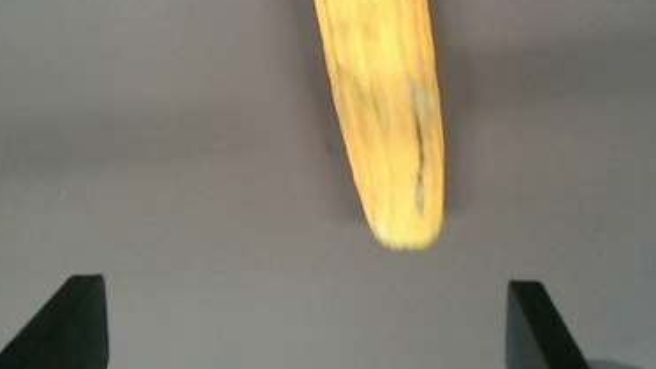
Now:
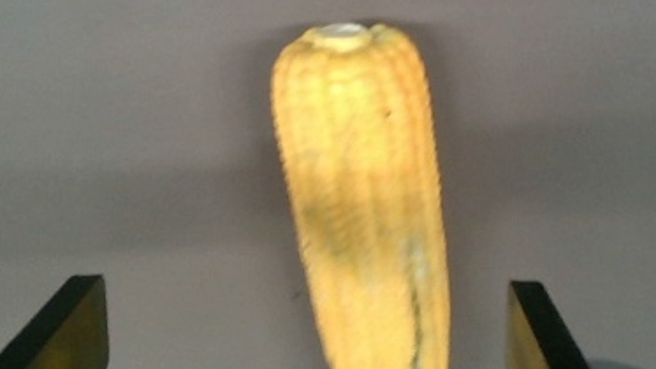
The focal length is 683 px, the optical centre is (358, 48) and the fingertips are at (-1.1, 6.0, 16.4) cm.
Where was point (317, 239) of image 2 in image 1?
[347, 88]
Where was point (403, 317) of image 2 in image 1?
[411, 143]
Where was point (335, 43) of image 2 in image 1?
out of view
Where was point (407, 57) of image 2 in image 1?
out of view
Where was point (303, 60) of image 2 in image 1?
out of view
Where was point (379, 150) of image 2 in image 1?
[391, 20]
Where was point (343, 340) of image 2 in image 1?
[367, 161]
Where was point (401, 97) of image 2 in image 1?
out of view
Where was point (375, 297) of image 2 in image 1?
[391, 129]
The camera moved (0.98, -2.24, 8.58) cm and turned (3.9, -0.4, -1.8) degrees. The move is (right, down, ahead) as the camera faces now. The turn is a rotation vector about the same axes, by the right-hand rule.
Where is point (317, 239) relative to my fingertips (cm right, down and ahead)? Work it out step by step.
In image 1: (347, 88)
Lens distortion: small
Without the rotation = (347, 88) rotated by (-3.9, 0.4, 1.8) degrees = (350, 135)
Shift in y = 135 - 239 = -104 px
Pixels from centre = 135 - 48 = 87 px
Depth = (focal length × move down - pixels from centre × move ahead) / shift = (683 × (-2.24) - 87 × 8.58) / (-104) = (-1529.92 - 746.46) / (-104) = -2276.38 / (-104) = 21.9 cm
Right of the camera = (x - centre x) × depth / focal length = (317 - 358) × 21.9 / 683 = -1.3 cm
Down from the camera = (y - centre y) × depth / focal length = (239 - 48) × 21.9 / 683 = 6.1 cm
Offset = (right, down, depth) - fingertips = (-1.3, 6.1, 21.9) - (-1.1, 6.0, 16.4) = (-0.2, 0.1, 5.5) cm
Would closing now pinch that exact spot? no
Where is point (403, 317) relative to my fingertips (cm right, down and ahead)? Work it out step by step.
In image 1: (411, 143)
Lens distortion: small
Without the rotation = (411, 143) rotated by (-3.9, 0.4, 1.8) degrees = (413, 193)
Shift in y = 193 - 317 = -124 px
Pixels from centre = 193 - 48 = 145 px
Depth = (focal length × move down - pixels from centre × move ahead) / shift = (683 × (-2.24) - 145 × 8.58) / (-124) = (-1529.92 - 1244.1) / (-124) = -2774.02 / (-124) = 22.4 cm
Right of the camera = (x - centre x) × depth / focal length = (403 - 358) × 22.4 / 683 = 1.5 cm
Down from the camera = (y - centre y) × depth / focal length = (317 - 48) × 22.4 / 683 = 8.8 cm
Offset = (right, down, depth) - fingertips = (1.5, 8.8, 22.4) - (-1.1, 6.0, 16.4) = (2.6, 2.8, 6.0) cm
Would closing now pinch that exact spot? no
